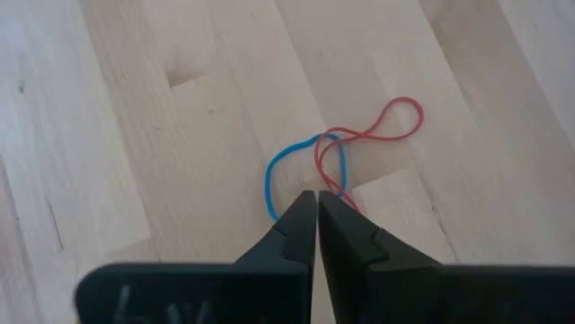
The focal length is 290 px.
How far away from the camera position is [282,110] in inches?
7.97

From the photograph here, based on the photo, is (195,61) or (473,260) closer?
(473,260)

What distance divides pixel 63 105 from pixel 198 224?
0.452 ft

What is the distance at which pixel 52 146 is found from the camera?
21.5 centimetres

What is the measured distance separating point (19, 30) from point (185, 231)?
0.207 meters

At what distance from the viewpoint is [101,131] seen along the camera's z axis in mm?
213

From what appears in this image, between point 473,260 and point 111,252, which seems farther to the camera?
point 111,252

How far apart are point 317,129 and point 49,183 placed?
0.199 m

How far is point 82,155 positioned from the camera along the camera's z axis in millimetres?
212

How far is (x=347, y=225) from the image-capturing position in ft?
0.253

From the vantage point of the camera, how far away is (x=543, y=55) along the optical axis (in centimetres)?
19.1

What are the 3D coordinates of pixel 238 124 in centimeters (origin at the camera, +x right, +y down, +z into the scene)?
(-3.3, -2.5, 20.4)

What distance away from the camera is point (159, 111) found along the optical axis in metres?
0.210

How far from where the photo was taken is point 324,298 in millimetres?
187

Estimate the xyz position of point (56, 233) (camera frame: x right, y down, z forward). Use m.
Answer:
(-0.165, 0.052, 0.208)

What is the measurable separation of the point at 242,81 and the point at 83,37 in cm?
13.1

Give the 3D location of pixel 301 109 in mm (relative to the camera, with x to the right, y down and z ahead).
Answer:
(11, -36, 201)

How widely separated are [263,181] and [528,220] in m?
0.170

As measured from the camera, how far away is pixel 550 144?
0.608 feet

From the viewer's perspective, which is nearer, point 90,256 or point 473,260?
point 473,260

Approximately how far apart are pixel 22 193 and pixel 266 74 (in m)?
0.199
